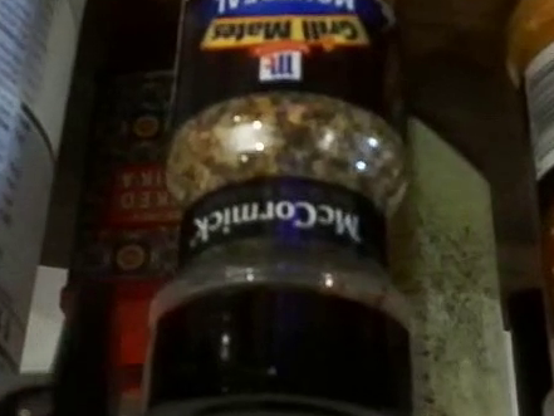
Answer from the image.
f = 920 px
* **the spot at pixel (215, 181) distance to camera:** 19 cm
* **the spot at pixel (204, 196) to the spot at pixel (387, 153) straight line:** 4 cm
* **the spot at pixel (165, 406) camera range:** 17 cm
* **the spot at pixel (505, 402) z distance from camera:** 28 cm
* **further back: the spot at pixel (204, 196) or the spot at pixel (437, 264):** the spot at pixel (437, 264)
